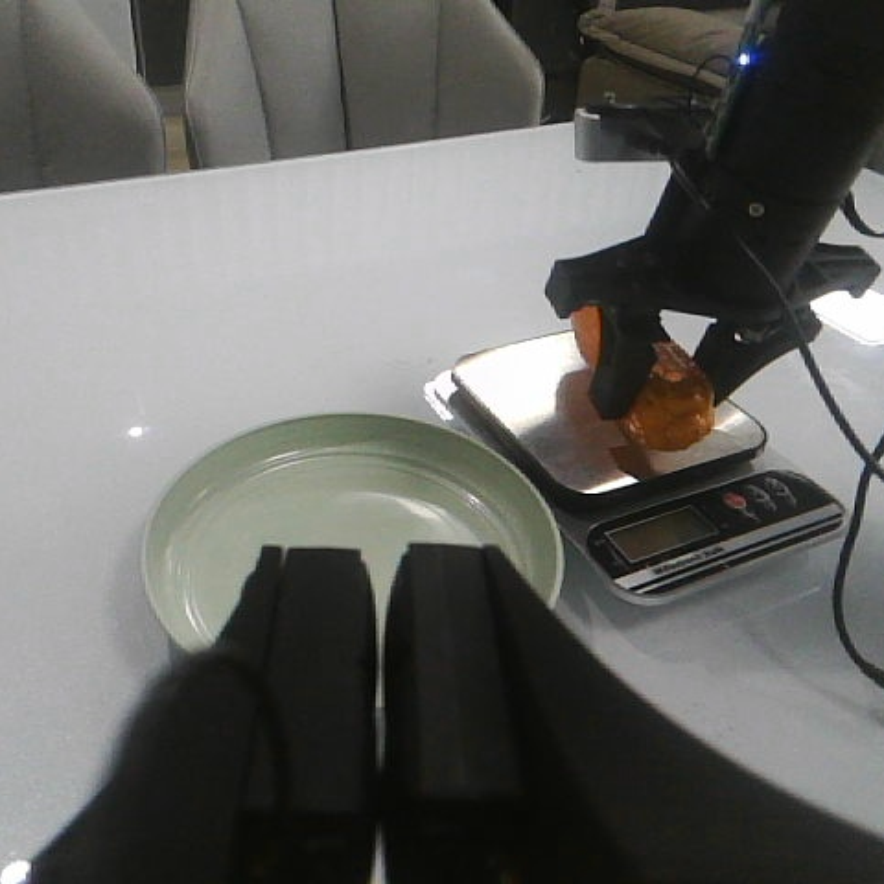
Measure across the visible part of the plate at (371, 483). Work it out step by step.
True size: about 19.5 cm
Opposite edges: (144, 546), (540, 497)
Apparent size = sqrt((540 - 144)^2 + (546 - 497)^2) = 399 px
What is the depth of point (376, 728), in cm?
9.0
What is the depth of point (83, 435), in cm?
53.7
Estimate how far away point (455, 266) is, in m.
0.738
